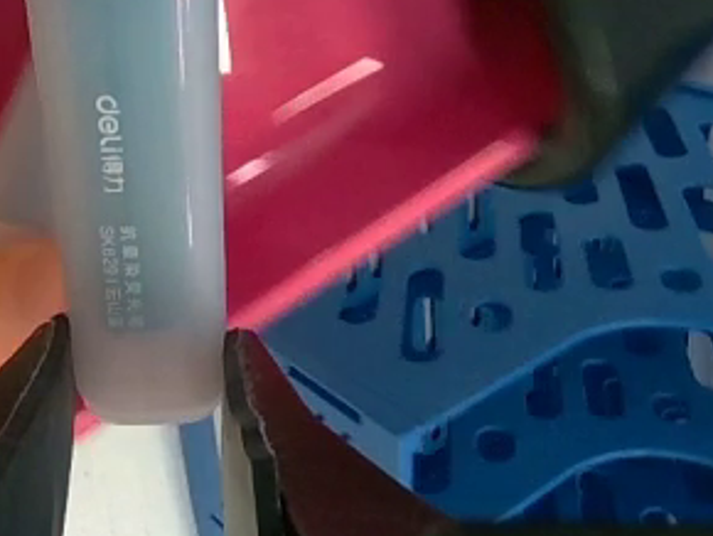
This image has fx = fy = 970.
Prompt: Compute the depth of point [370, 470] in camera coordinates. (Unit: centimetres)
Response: 9.1 cm

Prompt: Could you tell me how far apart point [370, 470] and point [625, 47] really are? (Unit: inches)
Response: 4.2 in

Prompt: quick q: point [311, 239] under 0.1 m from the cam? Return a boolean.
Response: false

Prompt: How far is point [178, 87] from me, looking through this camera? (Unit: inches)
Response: 4.7 in

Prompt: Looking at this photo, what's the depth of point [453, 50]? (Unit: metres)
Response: 0.190 m

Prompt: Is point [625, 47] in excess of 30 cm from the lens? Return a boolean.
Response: false

